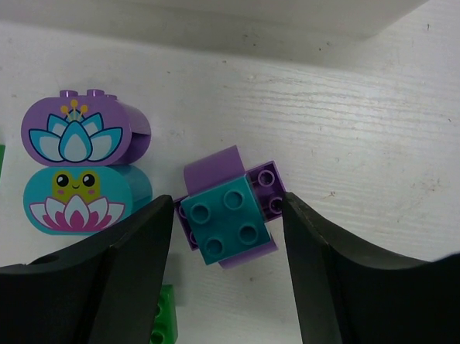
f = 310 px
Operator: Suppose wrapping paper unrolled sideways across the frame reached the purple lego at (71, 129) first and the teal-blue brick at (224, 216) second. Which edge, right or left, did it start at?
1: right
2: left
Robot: 2: left
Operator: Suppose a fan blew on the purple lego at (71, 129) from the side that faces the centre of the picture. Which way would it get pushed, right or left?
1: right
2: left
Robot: 2: left
